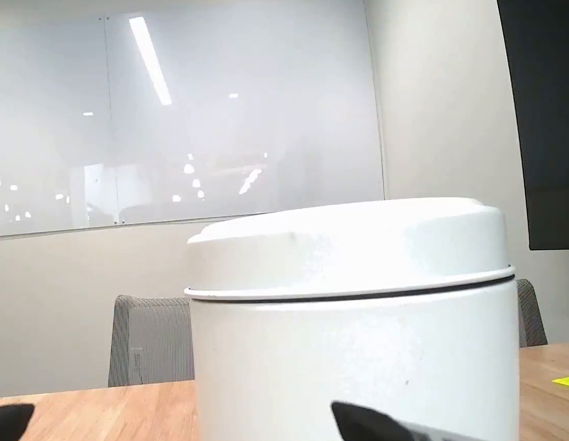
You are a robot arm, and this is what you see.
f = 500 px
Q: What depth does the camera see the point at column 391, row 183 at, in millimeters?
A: 2798
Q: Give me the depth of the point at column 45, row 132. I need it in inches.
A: 106.8
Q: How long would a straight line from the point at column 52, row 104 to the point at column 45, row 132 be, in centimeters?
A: 17.3
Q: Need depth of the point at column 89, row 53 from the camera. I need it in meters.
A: 2.793
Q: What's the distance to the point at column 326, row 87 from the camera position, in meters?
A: 2.946
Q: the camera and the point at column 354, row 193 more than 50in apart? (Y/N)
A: Y
